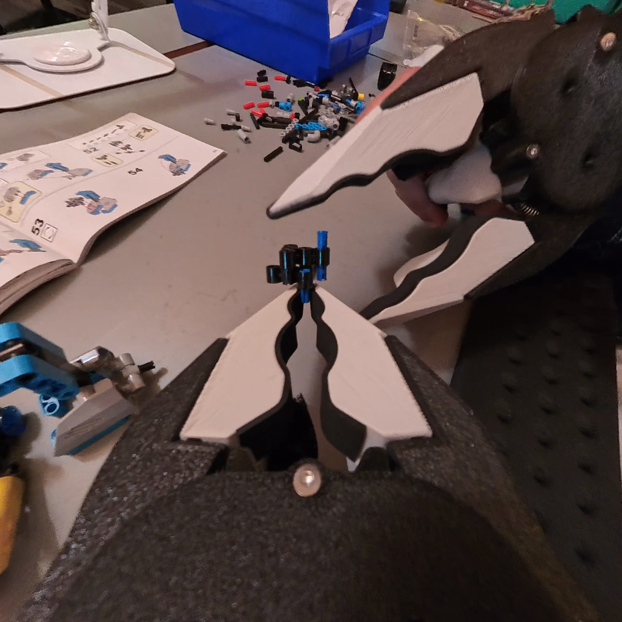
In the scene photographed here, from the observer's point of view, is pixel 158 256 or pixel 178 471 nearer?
pixel 178 471

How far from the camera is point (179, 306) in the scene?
18.7cm

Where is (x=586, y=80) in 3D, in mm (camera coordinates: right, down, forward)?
(110, -92, 104)

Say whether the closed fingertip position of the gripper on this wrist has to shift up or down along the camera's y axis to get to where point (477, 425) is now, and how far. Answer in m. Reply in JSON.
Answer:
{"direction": "down", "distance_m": 0.044}

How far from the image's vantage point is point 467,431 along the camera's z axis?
64 millimetres

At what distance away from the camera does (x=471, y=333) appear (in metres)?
0.197

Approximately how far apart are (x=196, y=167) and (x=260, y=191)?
0.069 metres

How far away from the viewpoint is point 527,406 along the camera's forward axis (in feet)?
0.527

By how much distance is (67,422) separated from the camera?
121 mm

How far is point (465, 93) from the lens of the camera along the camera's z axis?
0.108 meters

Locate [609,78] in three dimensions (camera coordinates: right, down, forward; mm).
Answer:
(119, -92, 104)

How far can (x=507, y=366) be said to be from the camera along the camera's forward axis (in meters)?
0.173

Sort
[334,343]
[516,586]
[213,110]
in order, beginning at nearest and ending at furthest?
[516,586] < [334,343] < [213,110]

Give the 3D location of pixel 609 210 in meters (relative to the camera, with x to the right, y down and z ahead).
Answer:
(0.216, -0.073, 0.189)

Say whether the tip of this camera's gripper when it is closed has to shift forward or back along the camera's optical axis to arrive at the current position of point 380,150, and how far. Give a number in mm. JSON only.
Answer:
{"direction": "back", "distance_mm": 40}

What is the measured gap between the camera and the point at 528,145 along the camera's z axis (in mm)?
111

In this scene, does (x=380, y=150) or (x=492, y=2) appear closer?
(x=380, y=150)

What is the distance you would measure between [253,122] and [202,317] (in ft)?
0.886

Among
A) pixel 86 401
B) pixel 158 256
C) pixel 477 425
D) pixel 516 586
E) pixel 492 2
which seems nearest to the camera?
pixel 516 586

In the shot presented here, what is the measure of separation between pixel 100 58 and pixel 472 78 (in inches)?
18.40

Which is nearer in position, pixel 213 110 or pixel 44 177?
pixel 44 177

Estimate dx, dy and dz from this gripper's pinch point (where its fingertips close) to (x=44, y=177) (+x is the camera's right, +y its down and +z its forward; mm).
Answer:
(-219, -96, 62)

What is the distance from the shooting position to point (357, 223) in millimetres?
254

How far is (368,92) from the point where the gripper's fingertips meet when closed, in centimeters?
42.0

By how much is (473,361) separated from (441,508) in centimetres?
15.8
